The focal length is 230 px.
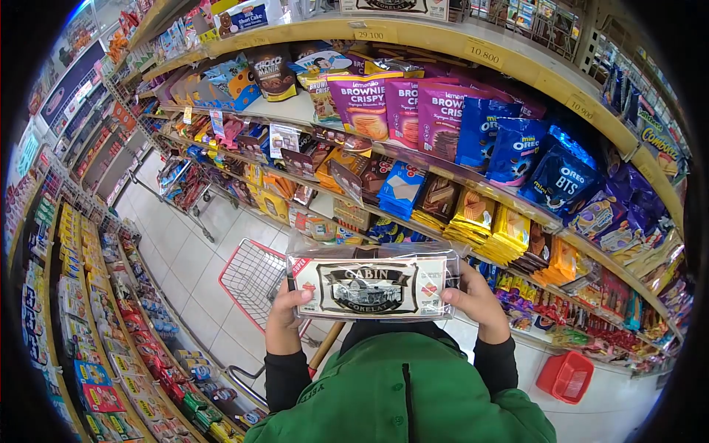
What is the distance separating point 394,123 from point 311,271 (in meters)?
0.31

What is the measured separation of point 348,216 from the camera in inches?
32.77

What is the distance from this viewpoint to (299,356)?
0.32 m

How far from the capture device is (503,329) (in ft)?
0.78

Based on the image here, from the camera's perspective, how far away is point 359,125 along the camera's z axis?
1.361ft

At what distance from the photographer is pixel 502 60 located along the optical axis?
0.575ft

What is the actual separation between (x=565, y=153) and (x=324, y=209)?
2.803 feet

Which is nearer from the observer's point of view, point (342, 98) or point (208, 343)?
point (342, 98)

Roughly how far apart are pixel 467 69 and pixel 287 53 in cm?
42.5

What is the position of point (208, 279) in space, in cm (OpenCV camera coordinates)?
(-97.9, 37.2, 127.0)

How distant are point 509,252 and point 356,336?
1.287ft

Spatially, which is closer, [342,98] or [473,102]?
[473,102]

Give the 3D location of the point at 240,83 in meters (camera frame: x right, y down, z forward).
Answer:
(-0.332, -0.410, 0.507)

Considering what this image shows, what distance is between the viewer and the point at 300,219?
113.2cm

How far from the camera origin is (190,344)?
942mm

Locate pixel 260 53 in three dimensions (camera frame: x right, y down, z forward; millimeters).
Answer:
(-244, -448, 431)

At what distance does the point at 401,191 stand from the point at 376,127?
18.1 cm

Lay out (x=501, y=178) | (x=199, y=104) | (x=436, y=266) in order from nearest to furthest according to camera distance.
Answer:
(x=436, y=266) < (x=501, y=178) < (x=199, y=104)

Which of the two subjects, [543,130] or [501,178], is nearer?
[543,130]

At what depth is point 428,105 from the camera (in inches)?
12.56

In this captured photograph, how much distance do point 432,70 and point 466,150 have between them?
0.17 m

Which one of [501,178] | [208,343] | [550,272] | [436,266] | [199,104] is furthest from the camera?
[208,343]

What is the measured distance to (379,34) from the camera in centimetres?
22.9
